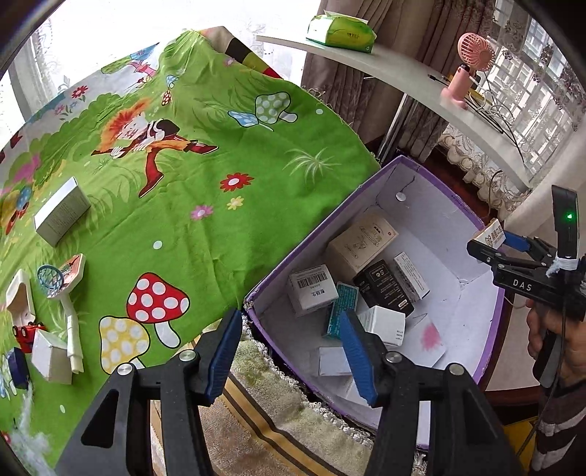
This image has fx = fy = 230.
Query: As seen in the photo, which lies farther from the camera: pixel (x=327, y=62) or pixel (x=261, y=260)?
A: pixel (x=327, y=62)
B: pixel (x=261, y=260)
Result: A
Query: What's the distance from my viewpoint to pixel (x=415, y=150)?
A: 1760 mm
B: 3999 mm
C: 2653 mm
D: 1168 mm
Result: D
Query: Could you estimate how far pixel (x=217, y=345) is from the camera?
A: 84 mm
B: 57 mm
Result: A
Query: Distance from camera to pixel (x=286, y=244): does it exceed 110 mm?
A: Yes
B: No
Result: A
